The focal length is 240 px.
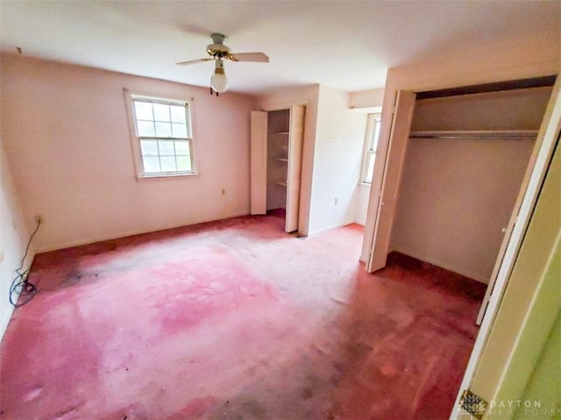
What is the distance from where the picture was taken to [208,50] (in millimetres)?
1954

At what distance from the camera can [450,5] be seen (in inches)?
55.4

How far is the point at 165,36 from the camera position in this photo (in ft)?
6.57

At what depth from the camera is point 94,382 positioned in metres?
1.53

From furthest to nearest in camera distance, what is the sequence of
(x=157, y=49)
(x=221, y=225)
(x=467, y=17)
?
(x=221, y=225), (x=157, y=49), (x=467, y=17)

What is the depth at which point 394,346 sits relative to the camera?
6.14 ft

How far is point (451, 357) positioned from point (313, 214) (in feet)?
8.17

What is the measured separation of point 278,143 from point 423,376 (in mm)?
4515

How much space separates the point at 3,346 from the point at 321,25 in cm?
332

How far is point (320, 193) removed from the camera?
3893 mm

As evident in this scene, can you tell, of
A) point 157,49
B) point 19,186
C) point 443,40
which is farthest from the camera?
point 19,186

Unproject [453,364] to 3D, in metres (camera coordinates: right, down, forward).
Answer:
(1.26, 1.12, 1.72)

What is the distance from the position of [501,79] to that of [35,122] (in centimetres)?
478

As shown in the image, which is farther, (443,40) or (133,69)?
(133,69)

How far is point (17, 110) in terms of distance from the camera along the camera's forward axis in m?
2.69

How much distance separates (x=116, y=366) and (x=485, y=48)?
3.70 meters

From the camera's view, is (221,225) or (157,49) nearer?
(157,49)

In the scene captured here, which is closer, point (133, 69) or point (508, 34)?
point (508, 34)

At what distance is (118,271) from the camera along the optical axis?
9.07 ft

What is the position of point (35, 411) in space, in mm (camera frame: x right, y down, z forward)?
(-1409, 1162, 1361)

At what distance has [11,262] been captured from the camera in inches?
92.3

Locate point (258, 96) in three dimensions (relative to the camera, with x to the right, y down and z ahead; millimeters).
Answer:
(-425, -2157, 4500)

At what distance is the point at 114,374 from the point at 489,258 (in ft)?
12.1
